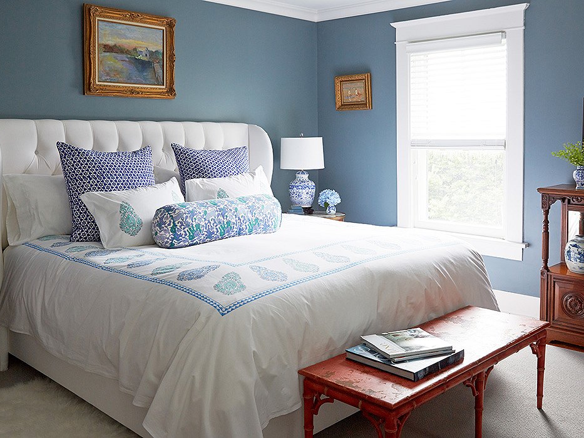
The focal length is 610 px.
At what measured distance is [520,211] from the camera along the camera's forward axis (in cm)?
442

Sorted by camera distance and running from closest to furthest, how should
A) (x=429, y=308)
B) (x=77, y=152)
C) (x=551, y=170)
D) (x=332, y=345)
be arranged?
(x=332, y=345)
(x=429, y=308)
(x=77, y=152)
(x=551, y=170)

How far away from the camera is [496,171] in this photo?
463 centimetres

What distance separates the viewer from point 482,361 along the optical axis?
98.1 inches

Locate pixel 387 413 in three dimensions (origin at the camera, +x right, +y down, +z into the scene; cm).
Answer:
(32, 66, 209)

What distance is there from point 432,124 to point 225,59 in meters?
1.75

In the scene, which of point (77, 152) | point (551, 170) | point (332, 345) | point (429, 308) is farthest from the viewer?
point (551, 170)

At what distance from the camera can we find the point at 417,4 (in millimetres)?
4877

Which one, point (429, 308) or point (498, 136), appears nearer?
point (429, 308)

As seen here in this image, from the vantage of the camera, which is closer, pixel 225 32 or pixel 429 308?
pixel 429 308

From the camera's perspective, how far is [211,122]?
4852mm

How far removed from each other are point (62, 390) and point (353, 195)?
3.15 metres

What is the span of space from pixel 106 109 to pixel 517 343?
3.06 metres

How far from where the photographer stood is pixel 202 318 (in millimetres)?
2219

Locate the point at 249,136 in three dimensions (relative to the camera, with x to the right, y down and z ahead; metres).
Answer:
(-0.35, -0.68, 5.00)

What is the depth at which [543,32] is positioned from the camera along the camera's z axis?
4193 mm

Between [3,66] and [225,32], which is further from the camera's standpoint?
[225,32]

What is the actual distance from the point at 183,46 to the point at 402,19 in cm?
179

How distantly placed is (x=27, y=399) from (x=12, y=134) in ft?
5.08

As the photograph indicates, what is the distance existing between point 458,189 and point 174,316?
319 cm

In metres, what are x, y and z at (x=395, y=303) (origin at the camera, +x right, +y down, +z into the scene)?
(0.47, 0.39, 2.83)

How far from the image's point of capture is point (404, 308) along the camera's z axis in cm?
287

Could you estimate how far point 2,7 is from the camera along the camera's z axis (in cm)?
370
